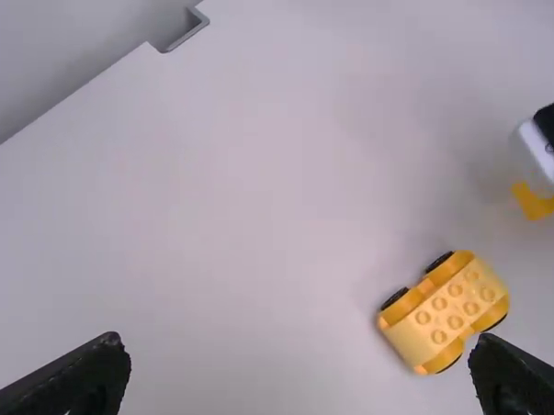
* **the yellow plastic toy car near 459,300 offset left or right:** Right 11.6cm.
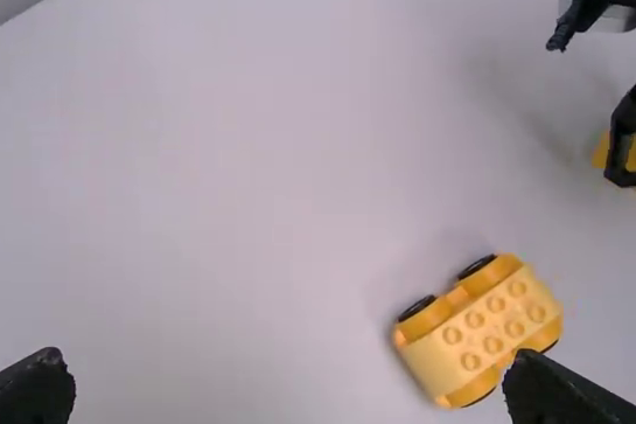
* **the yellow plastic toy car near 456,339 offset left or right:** Right 9.3cm.
